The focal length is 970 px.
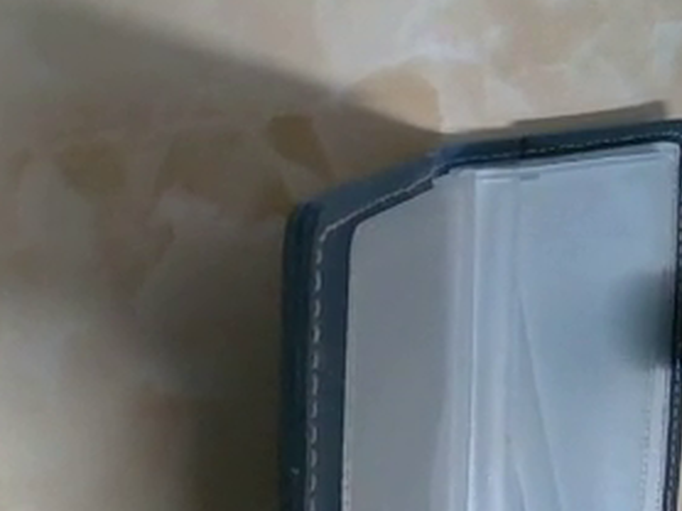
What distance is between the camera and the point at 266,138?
5.91 inches

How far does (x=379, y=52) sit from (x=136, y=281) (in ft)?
0.193

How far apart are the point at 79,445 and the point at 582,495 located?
0.119m

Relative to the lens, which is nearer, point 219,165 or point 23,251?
point 23,251

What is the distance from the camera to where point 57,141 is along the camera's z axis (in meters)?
0.125

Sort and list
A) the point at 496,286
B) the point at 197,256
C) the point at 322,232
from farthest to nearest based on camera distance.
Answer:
the point at 496,286
the point at 197,256
the point at 322,232

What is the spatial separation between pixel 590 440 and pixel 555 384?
0.066 ft

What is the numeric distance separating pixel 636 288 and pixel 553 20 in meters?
0.059

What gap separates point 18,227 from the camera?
0.122m

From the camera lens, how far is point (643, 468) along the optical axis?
8.89 inches

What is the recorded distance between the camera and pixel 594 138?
204 millimetres

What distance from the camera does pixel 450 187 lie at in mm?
165

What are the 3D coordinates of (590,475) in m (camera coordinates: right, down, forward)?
(0.052, 0.047, 0.210)

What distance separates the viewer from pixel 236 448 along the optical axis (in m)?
0.152

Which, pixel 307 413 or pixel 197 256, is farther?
pixel 197 256

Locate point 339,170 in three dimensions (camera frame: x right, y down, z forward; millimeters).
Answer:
(-1, -14, 162)

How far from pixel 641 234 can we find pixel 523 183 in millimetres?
44

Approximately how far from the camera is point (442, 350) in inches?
6.65

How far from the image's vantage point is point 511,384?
0.187 m

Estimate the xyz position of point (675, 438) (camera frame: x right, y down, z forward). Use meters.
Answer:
(0.077, 0.043, 0.234)

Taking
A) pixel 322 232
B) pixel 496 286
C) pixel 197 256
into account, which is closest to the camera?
pixel 322 232

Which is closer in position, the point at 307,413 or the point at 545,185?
the point at 307,413
